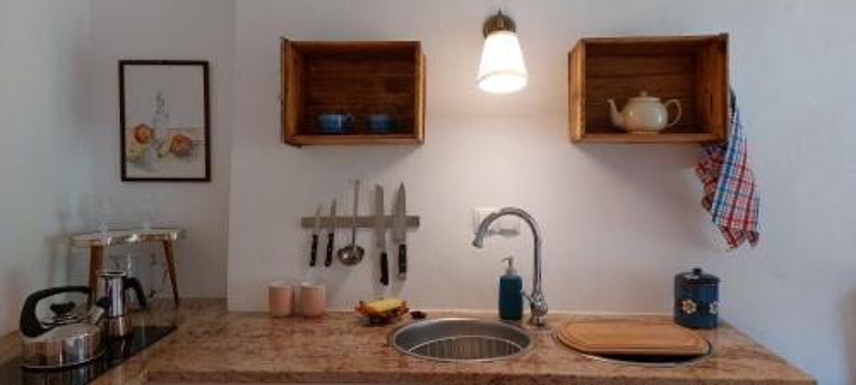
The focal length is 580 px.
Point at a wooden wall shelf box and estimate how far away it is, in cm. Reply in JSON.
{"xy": [651, 76], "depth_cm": 195.3}
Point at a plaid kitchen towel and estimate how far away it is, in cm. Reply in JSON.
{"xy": [730, 185], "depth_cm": 179.9}
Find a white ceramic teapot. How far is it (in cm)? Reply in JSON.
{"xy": [644, 113], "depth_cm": 177.7}
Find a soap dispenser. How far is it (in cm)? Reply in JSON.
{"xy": [511, 295], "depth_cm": 186.6}
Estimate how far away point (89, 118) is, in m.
2.19
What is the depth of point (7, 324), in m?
1.83
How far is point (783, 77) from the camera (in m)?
1.92
